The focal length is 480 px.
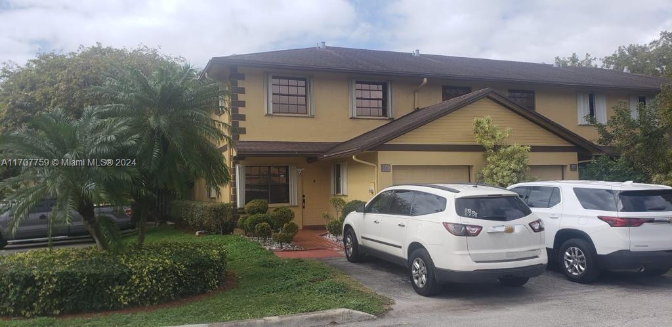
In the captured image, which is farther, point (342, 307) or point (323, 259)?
point (323, 259)

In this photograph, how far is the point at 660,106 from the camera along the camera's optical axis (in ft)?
44.7

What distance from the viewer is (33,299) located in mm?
6539

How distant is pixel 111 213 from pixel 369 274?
4.65 meters

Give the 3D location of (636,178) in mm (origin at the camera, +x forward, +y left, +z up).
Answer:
(12523, -7846, -385)

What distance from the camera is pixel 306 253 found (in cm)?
1153

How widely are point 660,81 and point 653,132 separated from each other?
1124cm

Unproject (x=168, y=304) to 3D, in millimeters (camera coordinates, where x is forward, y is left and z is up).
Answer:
(7035, 2456, -2062)

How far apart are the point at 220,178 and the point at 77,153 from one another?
2.42m

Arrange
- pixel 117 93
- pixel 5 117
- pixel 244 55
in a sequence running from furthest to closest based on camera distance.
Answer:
pixel 5 117 > pixel 244 55 > pixel 117 93

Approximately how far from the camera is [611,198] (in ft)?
26.3

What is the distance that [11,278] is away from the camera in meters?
6.54

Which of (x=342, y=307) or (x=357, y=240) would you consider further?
(x=357, y=240)

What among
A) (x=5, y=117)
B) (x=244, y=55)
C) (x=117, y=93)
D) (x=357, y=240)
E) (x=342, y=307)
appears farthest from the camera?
(x=5, y=117)

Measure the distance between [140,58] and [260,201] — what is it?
12071 millimetres

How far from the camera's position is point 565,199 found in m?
8.90

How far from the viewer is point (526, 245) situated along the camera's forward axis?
23.8 feet

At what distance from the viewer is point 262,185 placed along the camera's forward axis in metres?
15.8

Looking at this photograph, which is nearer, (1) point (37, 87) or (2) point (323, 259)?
(2) point (323, 259)

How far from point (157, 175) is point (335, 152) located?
23.4 ft

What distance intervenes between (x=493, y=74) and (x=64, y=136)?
14927mm

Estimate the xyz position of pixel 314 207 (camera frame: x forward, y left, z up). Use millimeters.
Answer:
(16375, 727, -1488)

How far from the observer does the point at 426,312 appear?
669 centimetres
